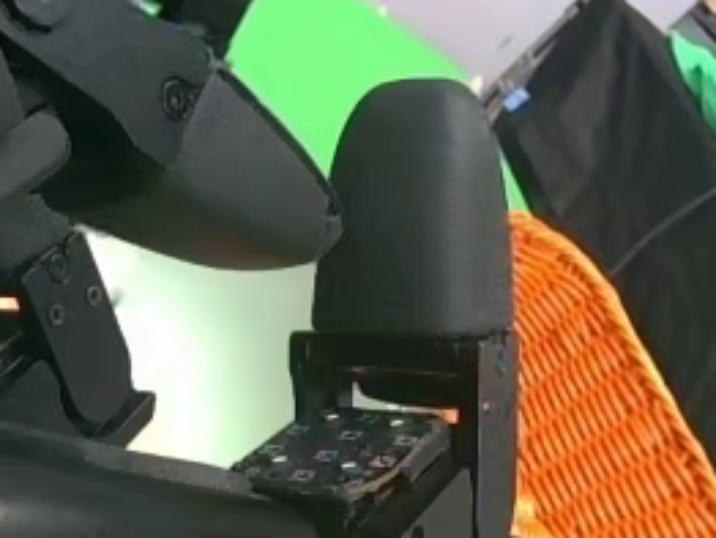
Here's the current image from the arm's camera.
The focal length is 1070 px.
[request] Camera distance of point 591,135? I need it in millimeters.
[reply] 1232 mm
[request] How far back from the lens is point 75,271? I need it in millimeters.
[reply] 132 mm
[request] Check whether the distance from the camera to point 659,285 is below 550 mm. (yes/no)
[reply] no
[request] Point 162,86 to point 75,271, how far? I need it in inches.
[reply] 1.5 in
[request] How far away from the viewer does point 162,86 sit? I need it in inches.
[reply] 4.0 in
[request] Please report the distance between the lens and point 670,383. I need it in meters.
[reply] 1.052 m
